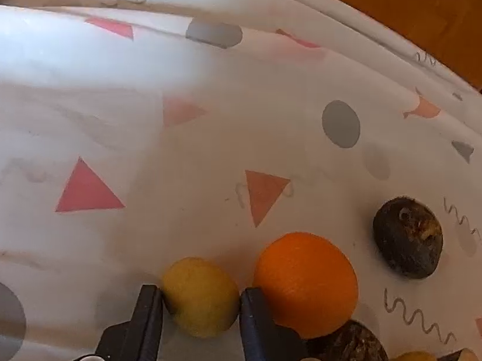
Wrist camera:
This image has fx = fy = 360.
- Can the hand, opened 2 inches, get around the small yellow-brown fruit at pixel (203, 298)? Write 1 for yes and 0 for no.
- 1
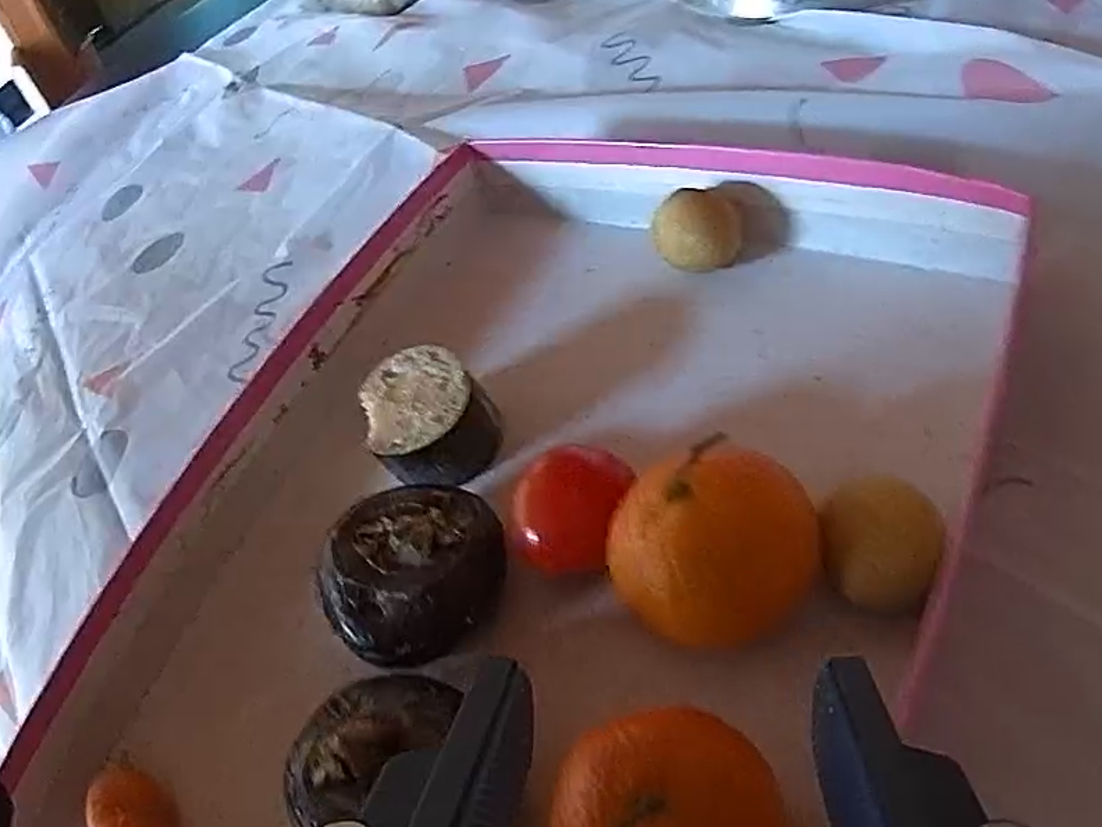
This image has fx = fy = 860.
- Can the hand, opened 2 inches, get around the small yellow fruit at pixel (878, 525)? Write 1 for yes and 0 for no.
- 1
